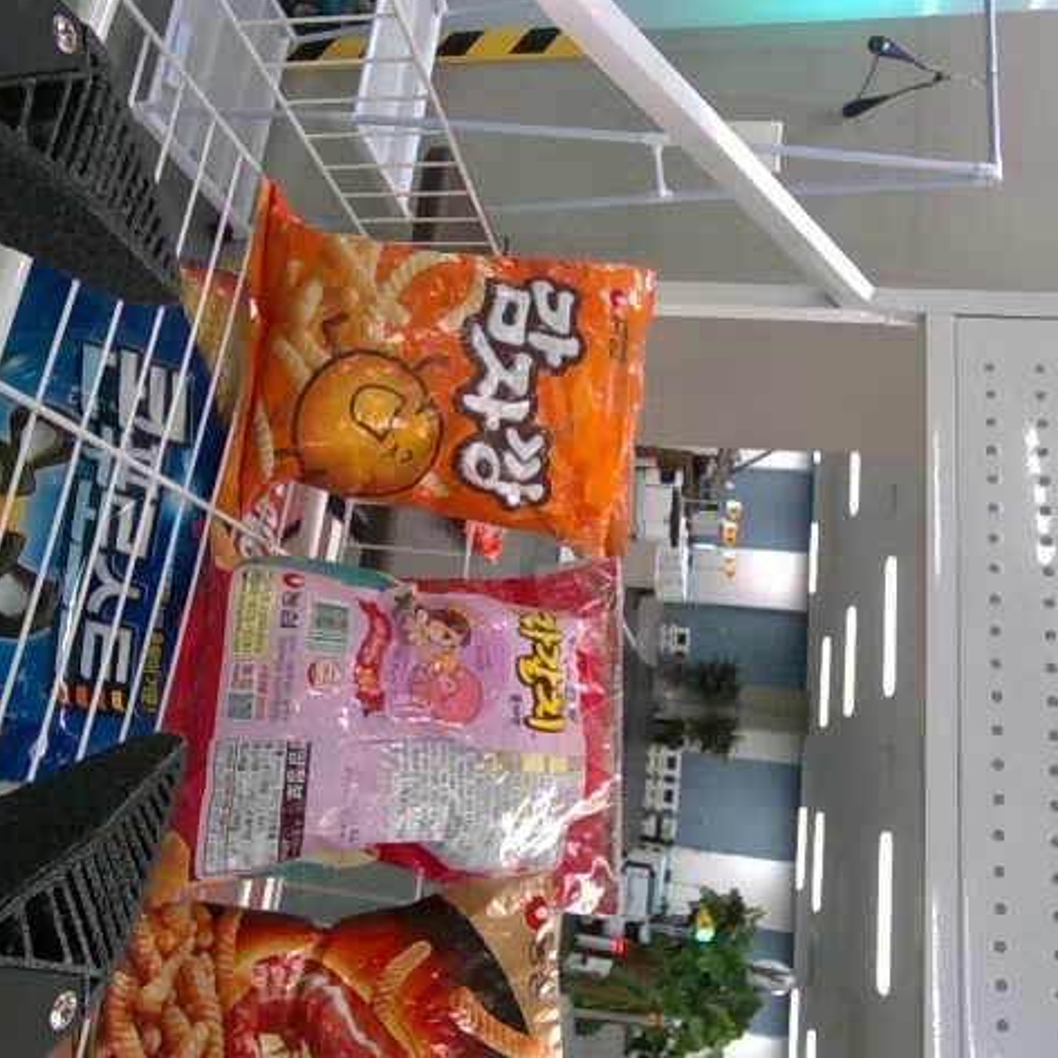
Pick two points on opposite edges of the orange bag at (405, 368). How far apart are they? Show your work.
Physical span ≈ 20.5 cm
Edge pixels: (251, 349), (640, 397)
Span in the image = √((640 − 251)² + (397 − 349)²) = 392 px
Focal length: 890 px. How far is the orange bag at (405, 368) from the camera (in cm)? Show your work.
Depth = focal length × physical span ÷ span in the image = 890 × 20.5 ÷ 392 = 46.5 cm
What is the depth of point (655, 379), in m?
2.08
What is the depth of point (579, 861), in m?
0.43
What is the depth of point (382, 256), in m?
0.44
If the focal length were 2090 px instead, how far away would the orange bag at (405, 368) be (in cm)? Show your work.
Depth = focal length × physical span ÷ span in the image = 2090 × 20.5 ÷ 392 = 109.3 cm
